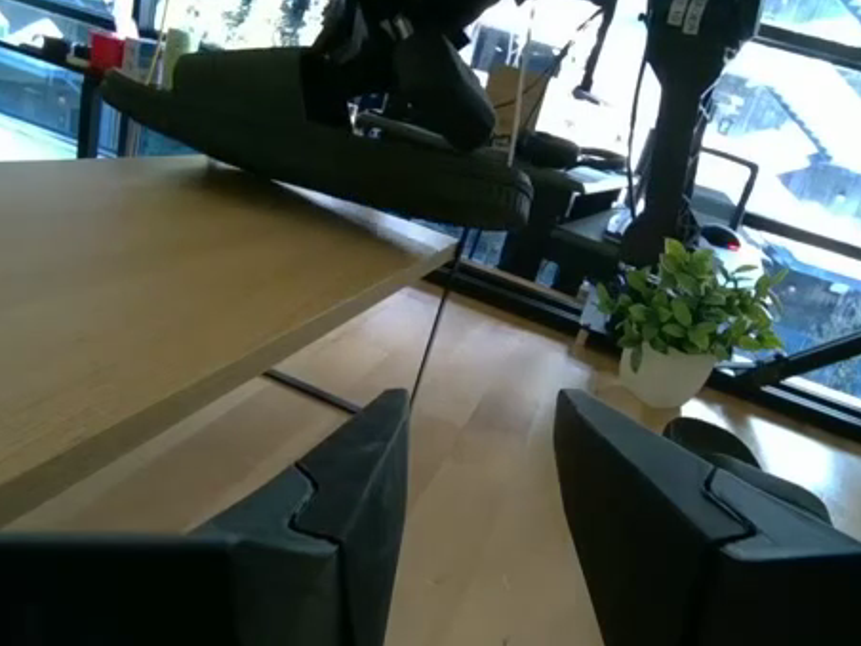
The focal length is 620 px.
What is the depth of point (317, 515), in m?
0.062
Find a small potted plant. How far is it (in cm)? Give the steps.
Pixel: (692, 309)
Edge pixels: (663, 256), (723, 359)
Size in pixels = sqrt((723 - 663)^2 + (359 - 256)^2) = 119 px
Actual size ≈ 11.4 cm
Depth = focal length * actual size / size in pixels = 620 * 11.4 / 119 = 59.4 cm
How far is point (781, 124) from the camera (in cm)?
276.1
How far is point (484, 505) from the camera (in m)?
0.406
